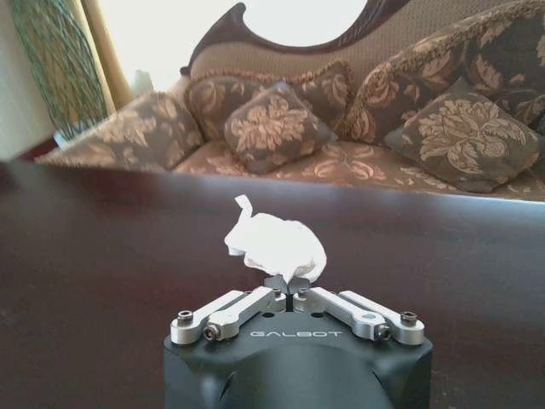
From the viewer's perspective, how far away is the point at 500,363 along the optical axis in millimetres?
212

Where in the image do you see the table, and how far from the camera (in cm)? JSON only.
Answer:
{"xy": [103, 256], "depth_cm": 32.5}

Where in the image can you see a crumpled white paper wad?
(277, 243)

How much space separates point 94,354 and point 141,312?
43 millimetres

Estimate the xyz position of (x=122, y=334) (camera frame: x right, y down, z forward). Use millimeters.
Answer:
(-112, 98, 254)

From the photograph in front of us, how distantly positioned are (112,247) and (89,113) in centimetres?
180.6

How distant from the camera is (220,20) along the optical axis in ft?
4.844

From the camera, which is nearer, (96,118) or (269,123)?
(269,123)

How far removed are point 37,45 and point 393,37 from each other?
1626 mm

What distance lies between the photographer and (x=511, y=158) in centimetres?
96.7

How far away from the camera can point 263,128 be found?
3.985 ft

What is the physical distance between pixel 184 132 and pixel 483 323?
1298 mm

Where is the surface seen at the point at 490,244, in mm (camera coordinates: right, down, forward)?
(199, 34, 296)

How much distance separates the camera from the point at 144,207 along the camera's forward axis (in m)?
0.387

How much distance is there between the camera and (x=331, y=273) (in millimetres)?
283

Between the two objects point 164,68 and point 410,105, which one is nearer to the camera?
point 410,105

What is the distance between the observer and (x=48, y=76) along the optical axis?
1.652 m

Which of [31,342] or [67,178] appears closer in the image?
[31,342]

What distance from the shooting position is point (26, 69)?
7.351 feet
